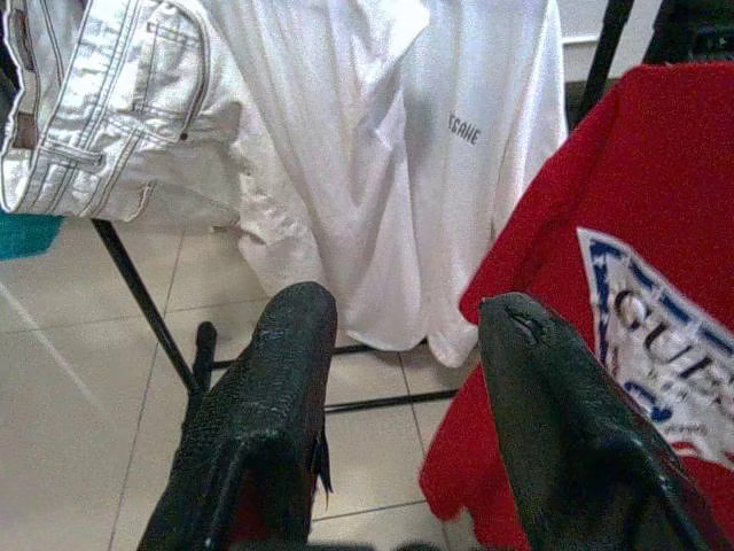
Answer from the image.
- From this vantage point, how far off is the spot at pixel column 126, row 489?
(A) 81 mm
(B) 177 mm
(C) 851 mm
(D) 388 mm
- C
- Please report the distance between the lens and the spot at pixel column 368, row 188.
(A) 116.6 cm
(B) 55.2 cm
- B
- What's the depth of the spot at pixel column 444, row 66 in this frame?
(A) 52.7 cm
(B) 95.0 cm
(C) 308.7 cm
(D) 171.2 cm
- A
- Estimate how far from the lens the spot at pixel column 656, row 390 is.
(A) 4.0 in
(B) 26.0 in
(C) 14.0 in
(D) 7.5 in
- C
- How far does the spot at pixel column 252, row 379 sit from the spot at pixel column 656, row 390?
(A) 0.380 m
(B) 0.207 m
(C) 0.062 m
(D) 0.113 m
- A
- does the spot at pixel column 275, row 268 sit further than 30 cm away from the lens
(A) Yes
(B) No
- A
